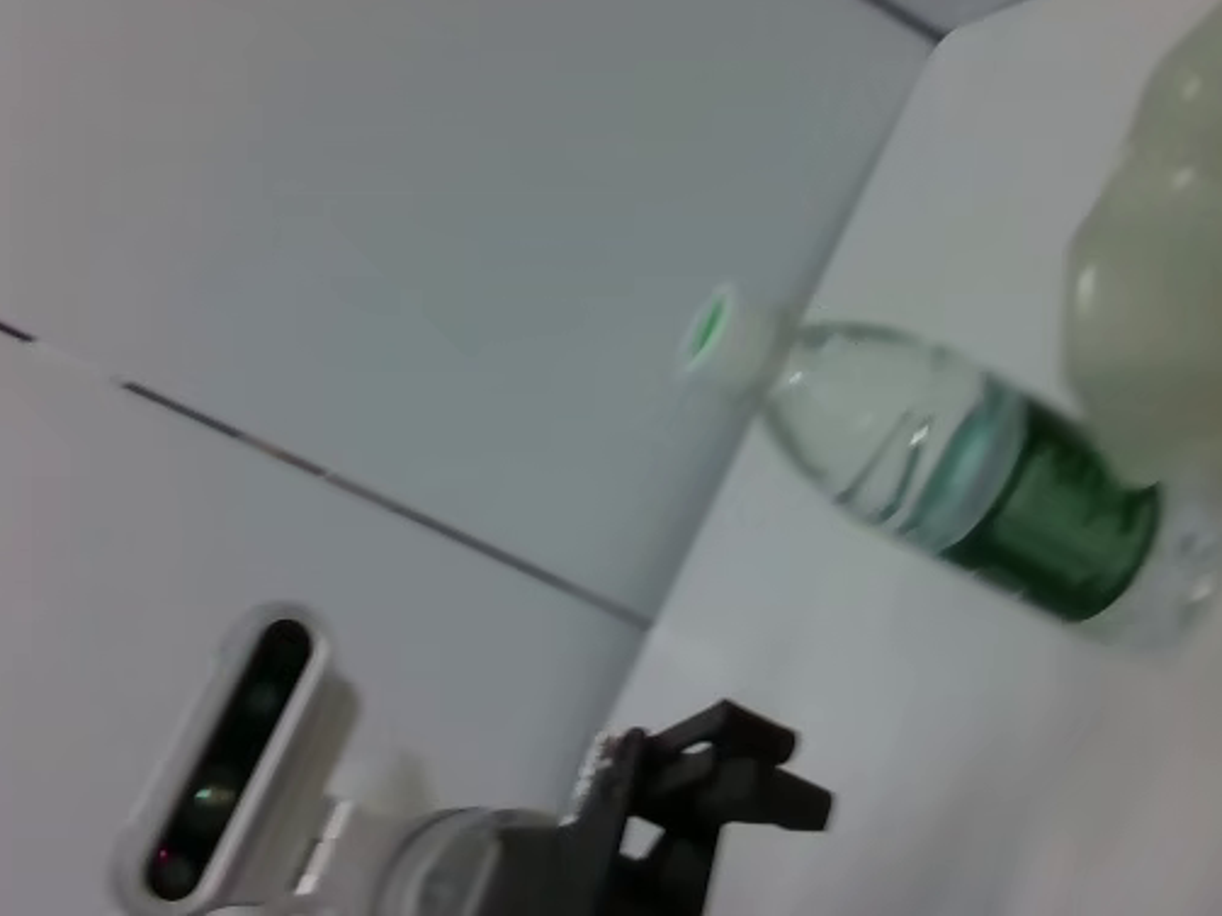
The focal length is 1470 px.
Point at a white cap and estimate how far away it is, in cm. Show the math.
Position in the image: (734, 343)
Endpoints: (691, 323), (778, 366)
Size in pixels = √((778 - 691)² + (366 - 323)²) = 97 px
Actual size ≈ 2.9 cm
Depth = focal length × actual size / size in pixels = 1470 × 2.9 / 97 = 43.9 cm
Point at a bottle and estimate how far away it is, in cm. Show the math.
Position in the image: (934, 453)
Endpoints: (690, 329), (1214, 591)
Size in pixels = √((1214 - 690)² + (591 - 329)²) = 586 px
Actual size ≈ 17.9 cm
Depth = focal length × actual size / size in pixels = 1470 × 17.9 / 586 = 44.9 cm
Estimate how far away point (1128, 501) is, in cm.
44.2
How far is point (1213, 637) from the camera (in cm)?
44.4
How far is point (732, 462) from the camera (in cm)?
88.4
